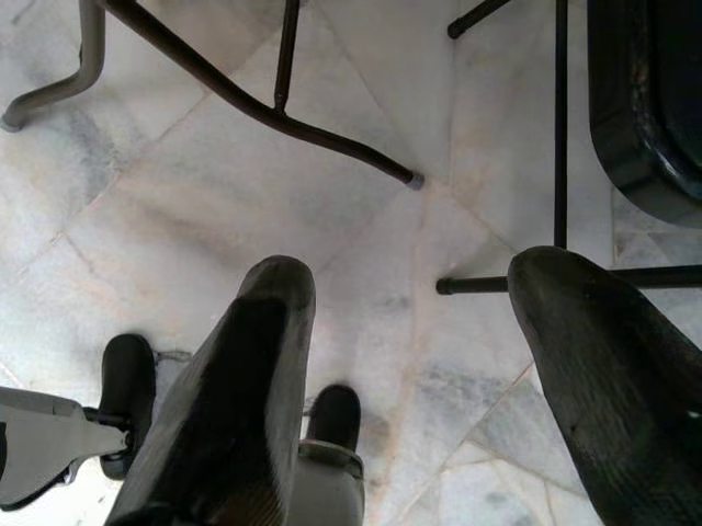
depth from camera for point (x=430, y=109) 27.1 in, roughly.
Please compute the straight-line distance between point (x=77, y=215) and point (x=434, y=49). My estimate is 23.7 in.
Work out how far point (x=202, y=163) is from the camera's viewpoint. Its depth is about 26.2 in.
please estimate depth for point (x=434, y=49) Somewhere near 27.6 in.
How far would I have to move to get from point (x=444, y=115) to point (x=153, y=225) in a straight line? Roughly 18.6 in.
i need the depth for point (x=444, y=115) Estimated at 27.1 in.
